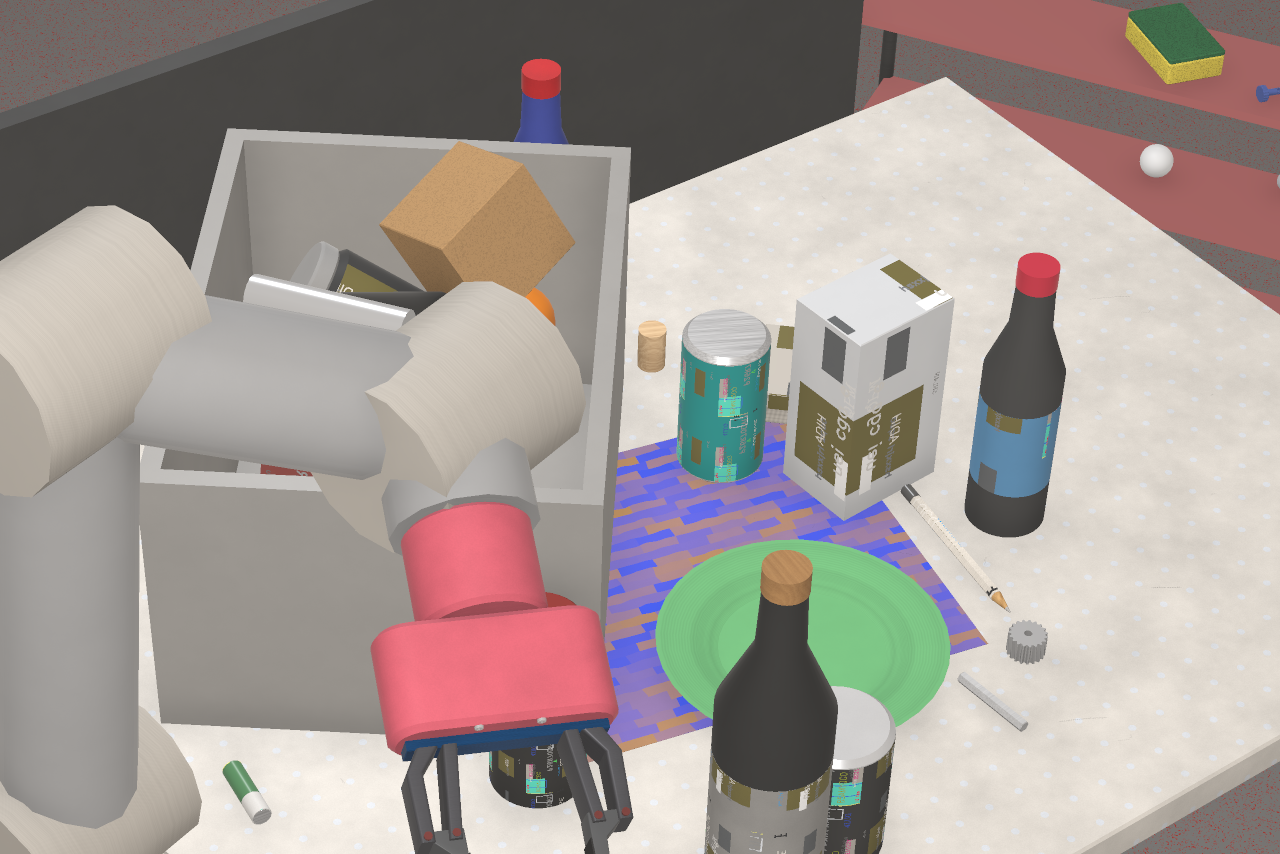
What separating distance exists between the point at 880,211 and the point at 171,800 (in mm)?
965

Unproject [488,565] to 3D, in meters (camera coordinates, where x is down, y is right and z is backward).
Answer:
(0.073, -0.080, -1.582)

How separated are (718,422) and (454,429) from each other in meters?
0.639

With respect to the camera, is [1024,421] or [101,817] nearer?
[101,817]

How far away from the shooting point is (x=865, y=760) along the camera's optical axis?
1.894 meters

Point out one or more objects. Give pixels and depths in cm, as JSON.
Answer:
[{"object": "can", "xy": [723, 395], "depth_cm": 219.8}]

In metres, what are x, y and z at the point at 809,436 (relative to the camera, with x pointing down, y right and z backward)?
(0.007, 0.126, -2.220)

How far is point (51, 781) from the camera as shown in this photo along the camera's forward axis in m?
1.730

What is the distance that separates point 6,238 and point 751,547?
0.635 meters

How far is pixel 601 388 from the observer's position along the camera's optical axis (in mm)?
1995

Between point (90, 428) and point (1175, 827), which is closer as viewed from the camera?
point (90, 428)

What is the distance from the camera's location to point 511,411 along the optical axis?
162.3 centimetres

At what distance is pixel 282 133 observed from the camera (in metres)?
2.212

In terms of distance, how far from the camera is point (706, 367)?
86.06 inches

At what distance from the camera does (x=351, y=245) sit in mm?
2262

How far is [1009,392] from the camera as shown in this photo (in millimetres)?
2135

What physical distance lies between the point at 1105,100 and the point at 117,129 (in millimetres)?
2309

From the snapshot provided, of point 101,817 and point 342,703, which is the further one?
point 342,703
